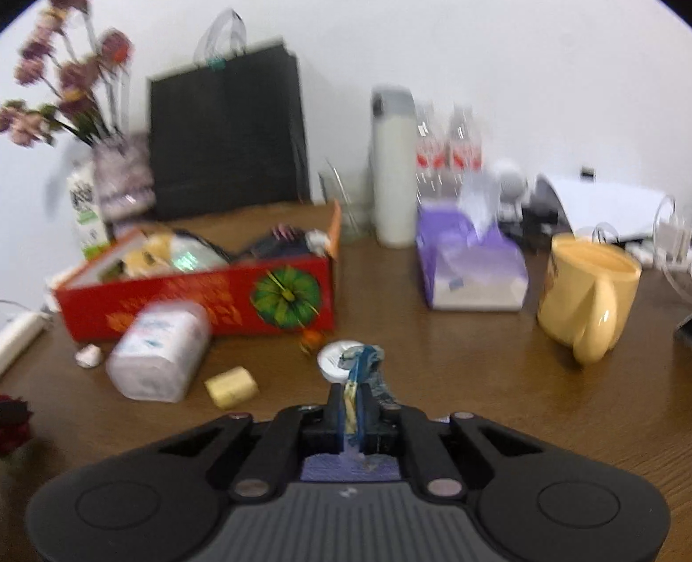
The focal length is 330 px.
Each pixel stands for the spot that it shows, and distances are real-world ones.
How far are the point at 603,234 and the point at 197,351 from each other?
1.918 feet

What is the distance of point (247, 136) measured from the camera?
1.414ft

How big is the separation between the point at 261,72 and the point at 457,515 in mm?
505

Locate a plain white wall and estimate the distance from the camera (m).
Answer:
(502, 60), 0.448 m

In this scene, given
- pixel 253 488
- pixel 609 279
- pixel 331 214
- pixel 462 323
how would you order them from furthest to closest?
pixel 331 214, pixel 462 323, pixel 609 279, pixel 253 488

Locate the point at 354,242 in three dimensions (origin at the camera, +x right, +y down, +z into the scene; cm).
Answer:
(1.2, -5.8, 49.4)

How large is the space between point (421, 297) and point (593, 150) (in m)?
0.555

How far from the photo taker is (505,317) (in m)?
0.283

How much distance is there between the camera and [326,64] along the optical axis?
474mm

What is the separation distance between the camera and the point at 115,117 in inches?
15.69

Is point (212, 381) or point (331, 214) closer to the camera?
point (212, 381)

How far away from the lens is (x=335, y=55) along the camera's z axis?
0.467m

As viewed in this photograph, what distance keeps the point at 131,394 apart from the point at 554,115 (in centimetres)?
75.2

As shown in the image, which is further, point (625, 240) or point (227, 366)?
point (625, 240)

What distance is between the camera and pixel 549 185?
0.495 m

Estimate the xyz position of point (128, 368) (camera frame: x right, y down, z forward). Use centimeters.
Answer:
(-16.2, 6.1, 19.9)

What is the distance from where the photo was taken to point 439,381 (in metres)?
0.216

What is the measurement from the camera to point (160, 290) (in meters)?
0.256
